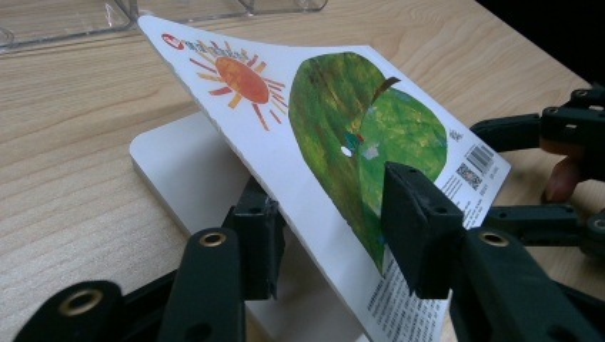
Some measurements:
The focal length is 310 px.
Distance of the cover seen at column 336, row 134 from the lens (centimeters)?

Roughly 12.1cm.

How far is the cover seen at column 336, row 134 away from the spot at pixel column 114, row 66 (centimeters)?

Roughly 12.5cm.

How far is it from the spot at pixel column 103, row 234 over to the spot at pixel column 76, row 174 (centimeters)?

Roughly 3.0cm.

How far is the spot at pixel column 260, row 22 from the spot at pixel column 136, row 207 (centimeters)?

Roughly 16.6cm.

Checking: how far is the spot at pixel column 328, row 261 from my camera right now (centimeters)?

Roughly 8.1cm.

